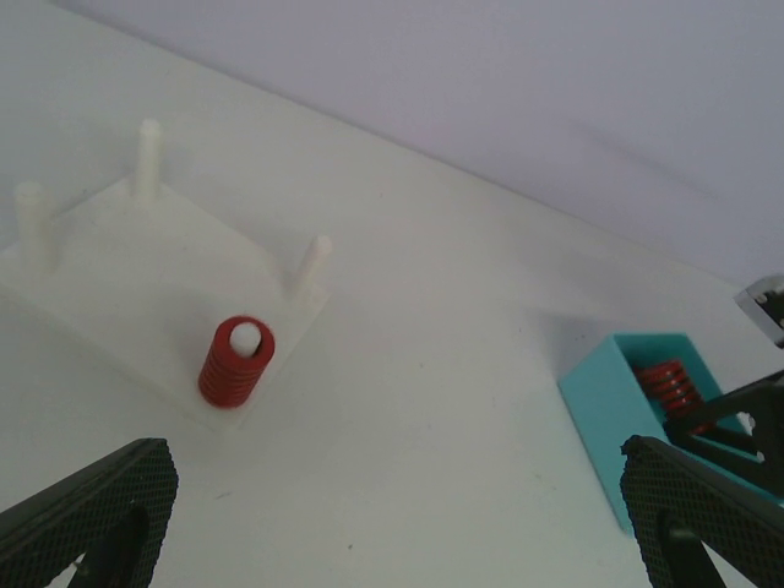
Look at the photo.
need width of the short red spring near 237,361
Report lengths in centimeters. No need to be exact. The short red spring near 237,361: about 3 cm.
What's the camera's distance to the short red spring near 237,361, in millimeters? 226 mm or so.
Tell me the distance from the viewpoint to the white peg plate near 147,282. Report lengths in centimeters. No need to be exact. Around 29 cm.
